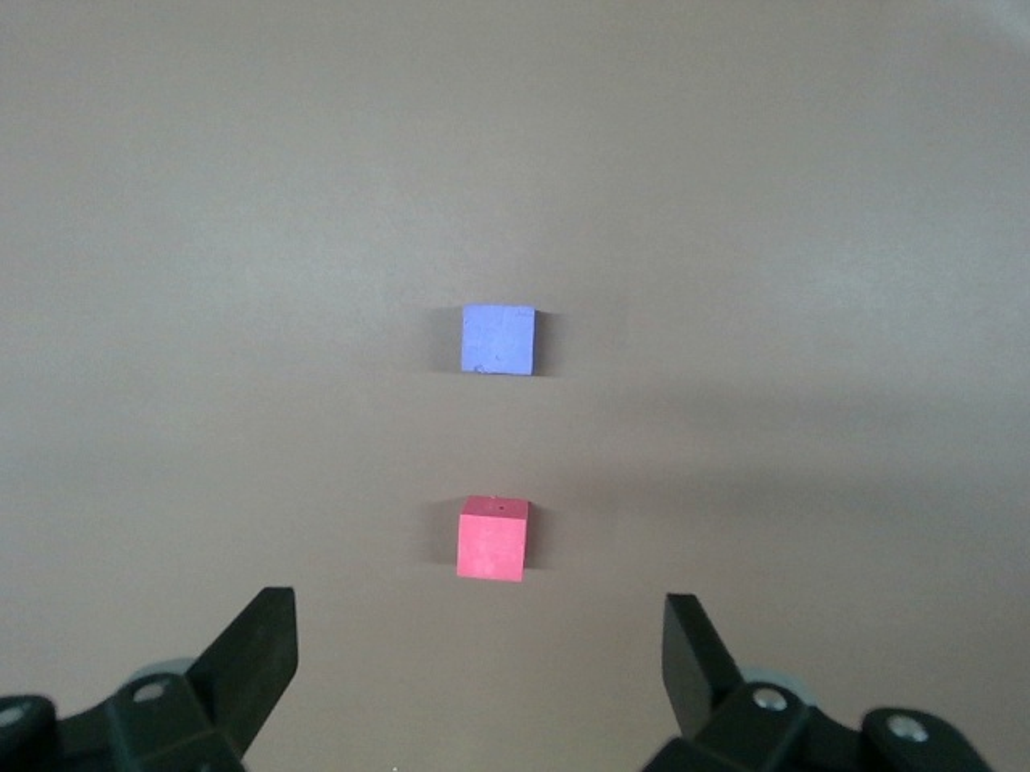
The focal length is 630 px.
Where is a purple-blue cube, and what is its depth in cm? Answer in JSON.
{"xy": [499, 330], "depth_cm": 54.1}
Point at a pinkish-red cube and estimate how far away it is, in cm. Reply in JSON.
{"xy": [491, 529], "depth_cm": 56.2}
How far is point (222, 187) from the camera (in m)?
0.595
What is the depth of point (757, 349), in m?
0.590
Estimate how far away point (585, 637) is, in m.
0.629
